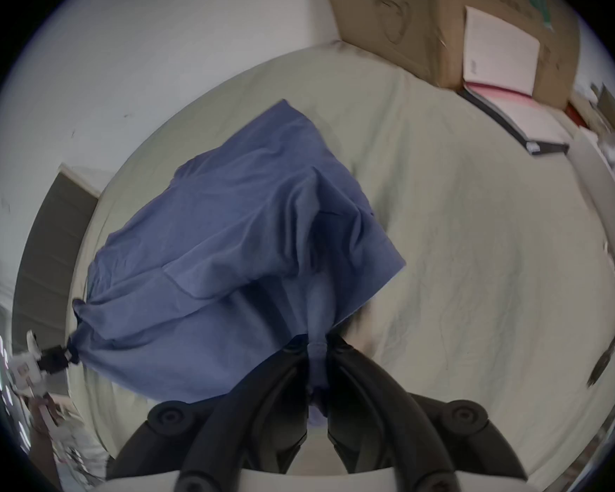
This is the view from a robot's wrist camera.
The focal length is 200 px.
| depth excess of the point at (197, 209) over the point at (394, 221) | 86 mm. |
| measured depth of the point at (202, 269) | 174 mm. |
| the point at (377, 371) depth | 64 mm. |
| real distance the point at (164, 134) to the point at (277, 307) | 727 mm. |
